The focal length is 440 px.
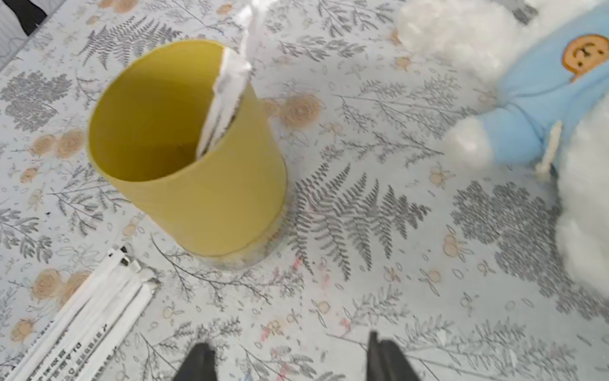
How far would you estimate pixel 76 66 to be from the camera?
582 millimetres

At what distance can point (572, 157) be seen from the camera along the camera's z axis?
0.30 meters

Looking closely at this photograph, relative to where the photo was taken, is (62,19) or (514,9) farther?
(62,19)

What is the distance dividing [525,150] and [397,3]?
9.51 inches

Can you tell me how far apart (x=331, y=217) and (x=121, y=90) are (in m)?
0.20

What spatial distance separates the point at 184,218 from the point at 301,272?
123 mm

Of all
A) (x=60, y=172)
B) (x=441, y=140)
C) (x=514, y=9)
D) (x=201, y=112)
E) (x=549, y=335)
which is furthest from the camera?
(x=60, y=172)

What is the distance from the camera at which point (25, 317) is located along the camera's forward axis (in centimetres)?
42.1

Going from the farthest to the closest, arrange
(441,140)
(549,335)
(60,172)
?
1. (60,172)
2. (441,140)
3. (549,335)

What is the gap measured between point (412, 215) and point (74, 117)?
0.42 m

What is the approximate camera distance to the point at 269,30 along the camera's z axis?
0.53 meters

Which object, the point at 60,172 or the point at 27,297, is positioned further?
the point at 60,172

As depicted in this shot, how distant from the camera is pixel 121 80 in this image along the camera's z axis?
31.2cm

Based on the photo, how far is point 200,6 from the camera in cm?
58.5

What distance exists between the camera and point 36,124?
545mm

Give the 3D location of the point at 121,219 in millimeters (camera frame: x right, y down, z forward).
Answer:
(-185, 24, 446)

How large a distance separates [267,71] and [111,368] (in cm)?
30.8

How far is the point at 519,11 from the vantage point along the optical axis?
1.478ft

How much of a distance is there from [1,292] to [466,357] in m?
0.42

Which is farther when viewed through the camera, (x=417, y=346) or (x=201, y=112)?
(x=201, y=112)

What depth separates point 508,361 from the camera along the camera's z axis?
321mm

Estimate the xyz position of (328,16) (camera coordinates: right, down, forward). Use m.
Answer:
(0.029, -0.199, 0.513)

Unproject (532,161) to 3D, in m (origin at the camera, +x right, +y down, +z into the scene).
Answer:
(0.192, -0.025, 0.377)
